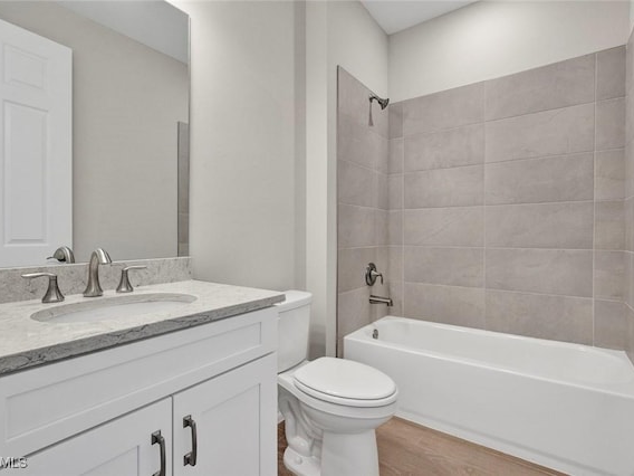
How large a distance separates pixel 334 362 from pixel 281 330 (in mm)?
328

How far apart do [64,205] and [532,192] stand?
8.25ft

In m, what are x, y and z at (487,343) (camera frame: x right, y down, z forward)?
(1.12, 0.70, 2.28)

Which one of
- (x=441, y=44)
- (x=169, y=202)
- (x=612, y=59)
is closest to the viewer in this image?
(x=169, y=202)

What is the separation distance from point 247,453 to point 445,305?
1894 millimetres

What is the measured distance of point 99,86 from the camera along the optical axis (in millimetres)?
1240

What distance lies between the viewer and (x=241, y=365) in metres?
1.05

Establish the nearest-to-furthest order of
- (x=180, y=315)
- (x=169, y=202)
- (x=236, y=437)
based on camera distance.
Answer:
(x=180, y=315) → (x=236, y=437) → (x=169, y=202)

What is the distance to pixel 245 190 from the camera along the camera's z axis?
5.91ft

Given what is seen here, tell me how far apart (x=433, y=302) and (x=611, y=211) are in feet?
3.90

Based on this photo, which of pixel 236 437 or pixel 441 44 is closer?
pixel 236 437

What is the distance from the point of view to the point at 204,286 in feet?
4.51

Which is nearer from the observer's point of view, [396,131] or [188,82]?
[188,82]

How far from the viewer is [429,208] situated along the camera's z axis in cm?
262

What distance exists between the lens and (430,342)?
249 centimetres

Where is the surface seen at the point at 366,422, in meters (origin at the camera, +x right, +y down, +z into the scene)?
(0.20, 0.74, 1.36)

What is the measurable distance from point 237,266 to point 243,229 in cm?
20

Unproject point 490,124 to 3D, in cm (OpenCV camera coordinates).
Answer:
(119, -78, 238)

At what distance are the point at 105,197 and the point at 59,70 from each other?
439 mm

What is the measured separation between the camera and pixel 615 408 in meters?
1.51

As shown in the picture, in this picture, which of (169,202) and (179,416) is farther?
(169,202)

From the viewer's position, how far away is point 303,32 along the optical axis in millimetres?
2137

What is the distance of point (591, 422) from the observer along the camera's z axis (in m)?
1.56
